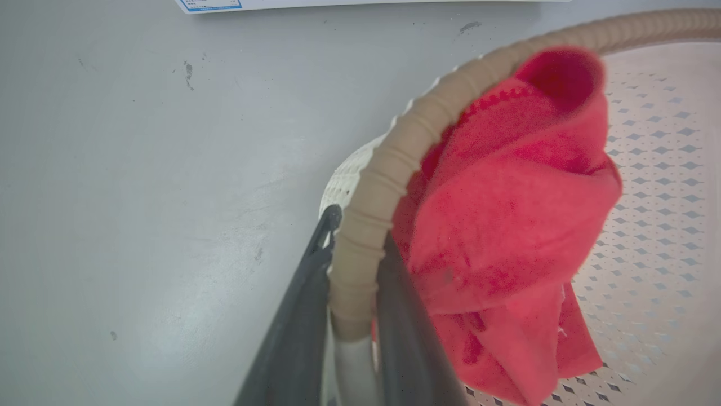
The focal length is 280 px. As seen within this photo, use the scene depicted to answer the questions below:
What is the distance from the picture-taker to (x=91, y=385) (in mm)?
390

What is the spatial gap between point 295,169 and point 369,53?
227mm

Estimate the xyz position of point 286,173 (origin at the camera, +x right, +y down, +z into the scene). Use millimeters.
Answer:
(-115, -33, 441)

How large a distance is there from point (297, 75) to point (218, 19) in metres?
0.147

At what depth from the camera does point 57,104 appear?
1.303 feet

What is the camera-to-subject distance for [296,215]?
1.433 feet

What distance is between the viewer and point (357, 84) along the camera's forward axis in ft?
1.499

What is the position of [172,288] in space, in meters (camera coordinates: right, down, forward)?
(-0.280, 0.142, 0.406)

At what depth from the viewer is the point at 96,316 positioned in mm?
387

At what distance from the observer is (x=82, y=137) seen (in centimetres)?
40.3

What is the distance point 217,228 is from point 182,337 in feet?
0.568

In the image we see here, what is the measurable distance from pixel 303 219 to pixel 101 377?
1.278ft

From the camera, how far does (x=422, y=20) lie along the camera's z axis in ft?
1.506

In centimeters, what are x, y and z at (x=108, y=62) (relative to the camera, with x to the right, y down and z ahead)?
(-38.5, -20.3, 40.4)

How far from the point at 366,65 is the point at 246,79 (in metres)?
0.194

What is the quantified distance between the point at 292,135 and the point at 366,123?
0.404 ft

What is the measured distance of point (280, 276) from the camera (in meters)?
0.432

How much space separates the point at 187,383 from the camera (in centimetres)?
41.2
